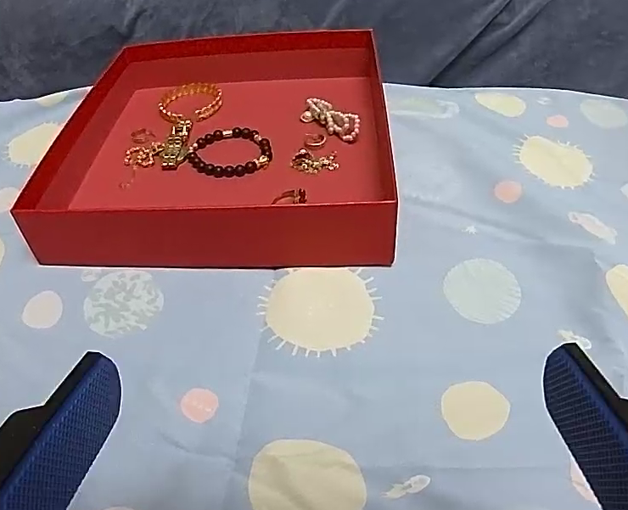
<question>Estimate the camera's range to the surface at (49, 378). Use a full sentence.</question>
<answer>Relative to the camera, the surface at (49, 378) sits at a depth of 26.4 centimeters.</answer>
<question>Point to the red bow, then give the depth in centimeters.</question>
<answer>I can't answer that: there isn't a red bow in the photo.</answer>
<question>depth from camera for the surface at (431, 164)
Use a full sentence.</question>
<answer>The camera sees the surface at (431, 164) at a depth of 37.4 centimeters.</answer>
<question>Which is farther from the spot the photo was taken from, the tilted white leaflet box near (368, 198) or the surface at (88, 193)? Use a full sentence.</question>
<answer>I can't answer that: there isn't a tilted white leaflet box in the photo.</answer>
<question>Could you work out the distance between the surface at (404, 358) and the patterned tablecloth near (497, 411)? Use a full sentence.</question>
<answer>The 3D distance between the surface at (404, 358) and the patterned tablecloth near (497, 411) comes to 5.7 centimeters.</answer>
